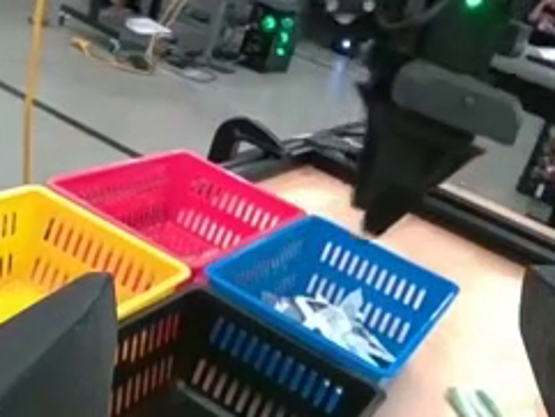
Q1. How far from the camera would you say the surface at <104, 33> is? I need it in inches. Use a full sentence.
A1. From the lens, the surface at <104, 33> is about 155.5 inches away.

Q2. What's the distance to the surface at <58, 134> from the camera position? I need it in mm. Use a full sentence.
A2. From the viewpoint of this photo, the surface at <58, 134> is 2640 millimeters away.

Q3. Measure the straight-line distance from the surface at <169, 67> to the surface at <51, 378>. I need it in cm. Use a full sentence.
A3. The surface at <169, 67> and the surface at <51, 378> are 398.6 centimeters apart.

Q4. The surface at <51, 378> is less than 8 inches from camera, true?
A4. yes

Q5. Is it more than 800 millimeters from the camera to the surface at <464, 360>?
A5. no

